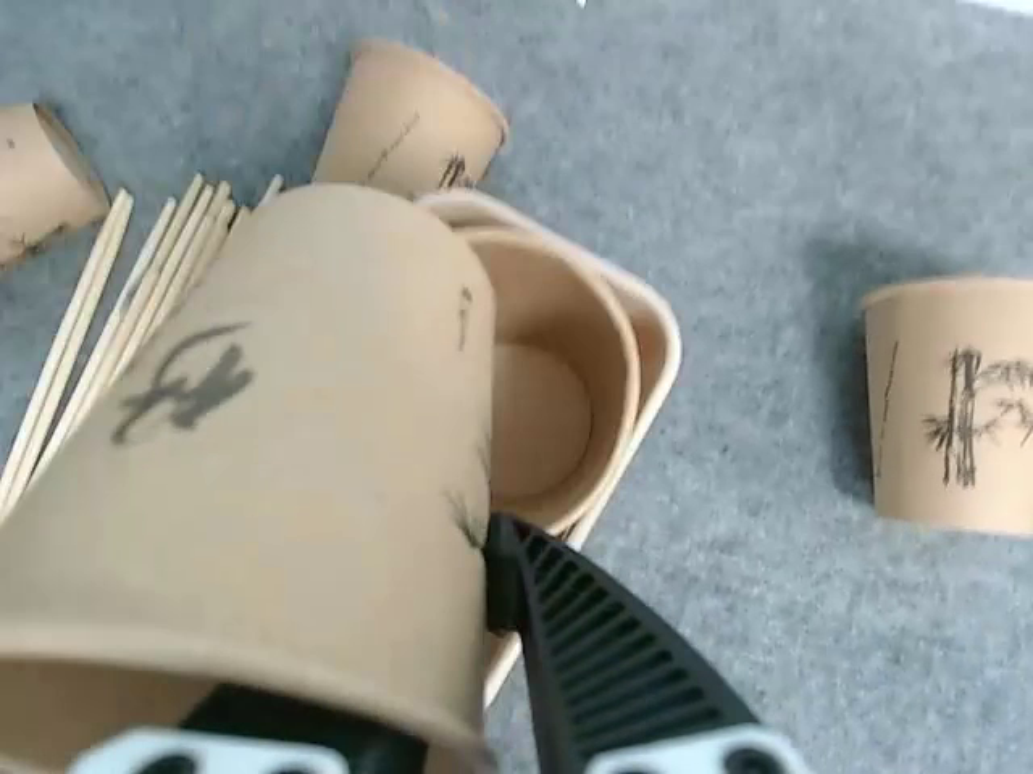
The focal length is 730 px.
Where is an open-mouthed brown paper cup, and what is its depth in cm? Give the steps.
Position in the image: (948, 339)
Edges: (948, 279), (948, 526)
Apparent span = 526 - 279 = 247 px
Physical span ≈ 8.8 cm
Distance = focal length · physical span / apparent span = 730 · 8.8 / 247 = 26.0 cm
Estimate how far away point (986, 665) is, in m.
0.294
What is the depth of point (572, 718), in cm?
8.4
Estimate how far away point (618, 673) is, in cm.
9.0
